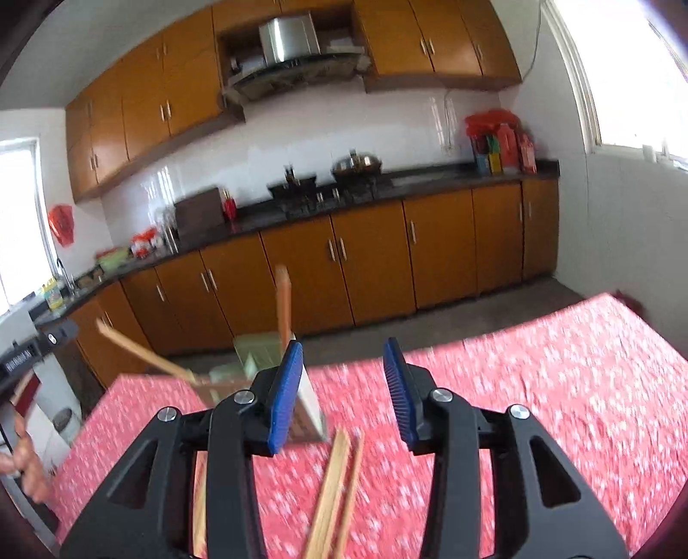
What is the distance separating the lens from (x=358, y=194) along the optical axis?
55.80 inches

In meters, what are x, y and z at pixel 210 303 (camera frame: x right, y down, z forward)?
(-0.808, 0.146, 1.463)

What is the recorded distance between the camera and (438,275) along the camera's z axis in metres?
1.49

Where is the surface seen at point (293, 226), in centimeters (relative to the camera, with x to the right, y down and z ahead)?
(-25.4, -27.0, 132.8)

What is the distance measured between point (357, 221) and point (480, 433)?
1319 mm

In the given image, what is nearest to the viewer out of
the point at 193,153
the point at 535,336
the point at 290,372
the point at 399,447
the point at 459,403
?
the point at 459,403

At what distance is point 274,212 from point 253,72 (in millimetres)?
877

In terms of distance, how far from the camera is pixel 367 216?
4.366 feet

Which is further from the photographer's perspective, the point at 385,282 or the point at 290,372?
the point at 385,282

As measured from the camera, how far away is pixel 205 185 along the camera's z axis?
1.72 metres

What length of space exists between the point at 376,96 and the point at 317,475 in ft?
6.67

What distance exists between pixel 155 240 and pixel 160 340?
0.80m

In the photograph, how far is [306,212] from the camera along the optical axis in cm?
134.1

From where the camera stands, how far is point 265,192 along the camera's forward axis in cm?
177.8

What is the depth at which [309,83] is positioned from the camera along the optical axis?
140.8 cm

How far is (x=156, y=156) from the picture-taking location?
57.24 inches

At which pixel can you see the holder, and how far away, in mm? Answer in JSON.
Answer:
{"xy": [258, 357], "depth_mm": 299}

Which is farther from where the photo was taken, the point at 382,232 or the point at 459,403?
the point at 382,232
